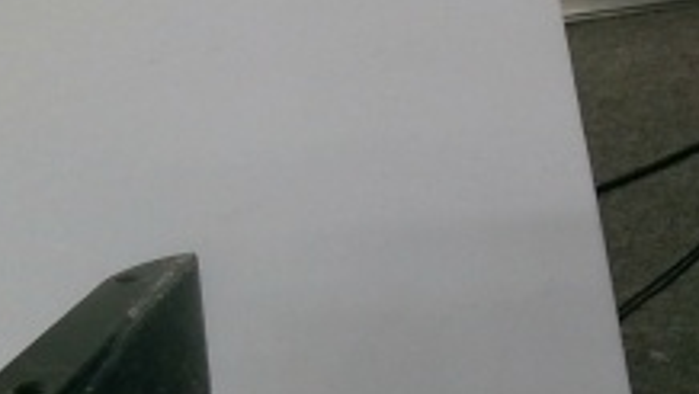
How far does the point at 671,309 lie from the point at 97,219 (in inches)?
28.08

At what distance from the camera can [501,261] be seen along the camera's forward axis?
135mm

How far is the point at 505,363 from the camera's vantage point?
4.72 inches

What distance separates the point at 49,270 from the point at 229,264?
0.152 ft

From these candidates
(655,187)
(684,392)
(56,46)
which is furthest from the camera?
(655,187)

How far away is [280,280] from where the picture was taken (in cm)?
14.7

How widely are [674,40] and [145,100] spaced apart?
1012 mm

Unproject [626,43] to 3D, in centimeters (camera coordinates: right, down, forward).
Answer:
(42.9, -23.7, 105.6)

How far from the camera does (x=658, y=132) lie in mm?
917

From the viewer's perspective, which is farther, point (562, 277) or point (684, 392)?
point (684, 392)

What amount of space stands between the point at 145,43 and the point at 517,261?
0.486ft

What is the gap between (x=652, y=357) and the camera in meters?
0.711

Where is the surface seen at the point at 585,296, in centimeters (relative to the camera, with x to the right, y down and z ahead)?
(4.4, 1.8, 12.5)

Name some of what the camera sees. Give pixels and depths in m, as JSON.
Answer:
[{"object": "sheet", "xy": [142, 113], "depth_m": 0.203}]

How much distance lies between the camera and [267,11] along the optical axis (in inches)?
8.75

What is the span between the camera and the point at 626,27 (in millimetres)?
1079

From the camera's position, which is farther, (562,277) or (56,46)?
(56,46)

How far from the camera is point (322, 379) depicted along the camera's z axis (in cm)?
12.9
